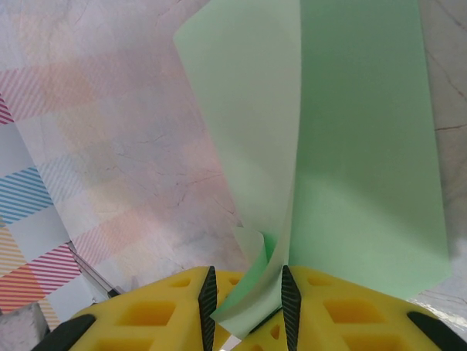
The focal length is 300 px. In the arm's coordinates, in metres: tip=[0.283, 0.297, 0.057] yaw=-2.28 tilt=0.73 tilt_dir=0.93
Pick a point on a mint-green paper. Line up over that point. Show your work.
Mint-green paper: pixel (367, 223)
Spot straight below the gripper: (322, 212)
Error right in the picture ≈ 0.018 m
Error up in the picture ≈ 0.004 m
Picture right, in the arm's axes = (cos(yaw), sin(yaw)) = (cos(-2.28), sin(-2.28)) = (-0.651, -0.759)
Picture up, in the arm's axes = (-sin(yaw), cos(yaw)) = (0.759, -0.651)
Move = error right × picture right + error up × picture up = 0.018 × (-0.651, -0.759) + 0.004 × (0.759, -0.651) = (-0.009, -0.016) m
Target = tip + move = (0.283, 0.297) + (-0.009, -0.016) = (0.274, 0.281) m
Distance to move = √((-0.009)² + (-0.016)²) = 0.018 m
Lined up before moving (within 0.02 m)? 0.018 < 0.02, so yes
